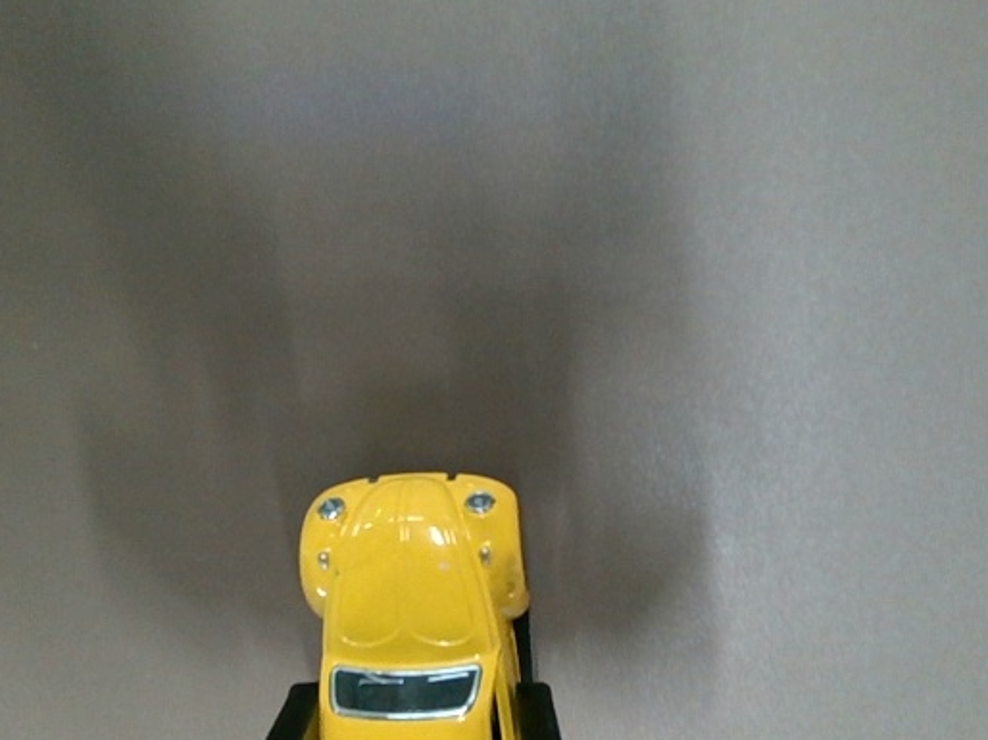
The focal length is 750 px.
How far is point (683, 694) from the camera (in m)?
0.166
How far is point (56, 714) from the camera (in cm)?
18.4
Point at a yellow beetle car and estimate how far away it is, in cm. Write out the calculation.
Location: (414, 583)
Endpoints: (320, 701), (517, 681)
Span in pixels = √((517 - 320)² + (701 - 681)²) = 198 px
True span ≈ 3.7 cm
Depth = focal length · true span / span in pixels = 750 · 3.7 / 198 = 14.0 cm
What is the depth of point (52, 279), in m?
0.165
